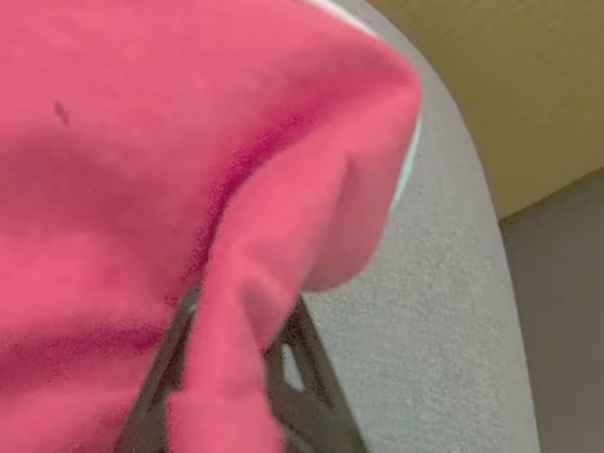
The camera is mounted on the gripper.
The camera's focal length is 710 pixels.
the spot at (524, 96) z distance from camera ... 45.9 centimetres.
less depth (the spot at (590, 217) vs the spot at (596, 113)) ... The spot at (596, 113).
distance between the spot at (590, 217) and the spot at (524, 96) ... 14.7 centimetres.
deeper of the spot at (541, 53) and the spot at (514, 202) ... The spot at (514, 202).
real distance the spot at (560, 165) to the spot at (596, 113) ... 5.4 centimetres.
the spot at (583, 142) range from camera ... 50.3 centimetres.
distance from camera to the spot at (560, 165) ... 52.2 centimetres.
